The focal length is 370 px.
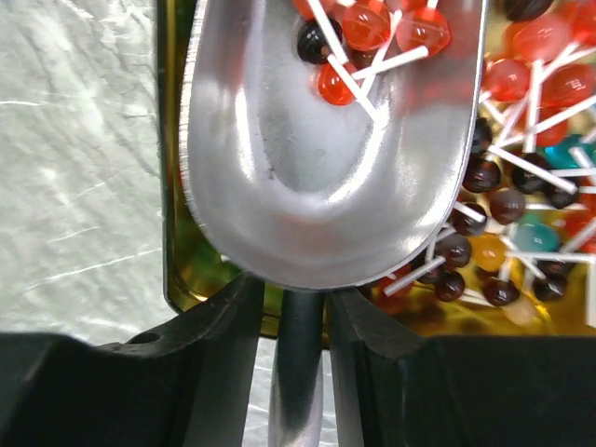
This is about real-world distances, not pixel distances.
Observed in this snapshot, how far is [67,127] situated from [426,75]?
0.15 meters

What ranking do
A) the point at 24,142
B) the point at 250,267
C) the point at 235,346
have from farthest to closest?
the point at 24,142
the point at 250,267
the point at 235,346

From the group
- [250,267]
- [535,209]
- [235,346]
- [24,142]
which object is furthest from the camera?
[24,142]

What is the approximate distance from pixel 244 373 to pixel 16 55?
0.518ft

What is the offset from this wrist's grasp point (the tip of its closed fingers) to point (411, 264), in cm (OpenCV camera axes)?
(5.1, 0.0, 0.9)

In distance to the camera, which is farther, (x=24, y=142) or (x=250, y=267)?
(x=24, y=142)

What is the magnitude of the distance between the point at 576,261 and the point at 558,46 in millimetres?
85

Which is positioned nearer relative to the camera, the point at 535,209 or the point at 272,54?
the point at 272,54

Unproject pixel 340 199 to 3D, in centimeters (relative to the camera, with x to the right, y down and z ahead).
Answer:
(1.2, -0.8, 12.7)

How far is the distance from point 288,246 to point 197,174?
36 millimetres

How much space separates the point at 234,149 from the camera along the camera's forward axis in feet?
0.37

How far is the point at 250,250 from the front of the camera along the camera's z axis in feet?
0.37

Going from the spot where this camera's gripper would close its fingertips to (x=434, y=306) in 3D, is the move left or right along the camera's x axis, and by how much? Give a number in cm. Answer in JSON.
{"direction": "right", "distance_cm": 6.4}

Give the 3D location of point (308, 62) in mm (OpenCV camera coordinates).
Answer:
(1, -51, 117)

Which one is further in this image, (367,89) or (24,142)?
(24,142)

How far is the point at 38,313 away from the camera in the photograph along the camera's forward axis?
0.795ft

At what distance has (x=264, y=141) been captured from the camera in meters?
0.12

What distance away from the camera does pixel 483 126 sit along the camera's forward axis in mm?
125

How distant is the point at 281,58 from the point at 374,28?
0.096 feet

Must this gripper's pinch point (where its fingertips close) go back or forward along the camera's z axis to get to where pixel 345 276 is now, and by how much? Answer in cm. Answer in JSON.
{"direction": "back", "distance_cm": 3.4}

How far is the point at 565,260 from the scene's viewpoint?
0.15 meters

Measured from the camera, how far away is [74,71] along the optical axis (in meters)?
0.15

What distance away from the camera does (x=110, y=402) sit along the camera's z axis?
3.9 cm

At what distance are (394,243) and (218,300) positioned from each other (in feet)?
0.18

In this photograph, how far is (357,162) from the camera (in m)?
0.13

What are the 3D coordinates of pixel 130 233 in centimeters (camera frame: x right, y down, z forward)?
(-9.2, 0.6, 19.3)

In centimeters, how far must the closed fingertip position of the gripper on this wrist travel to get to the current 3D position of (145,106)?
9.1
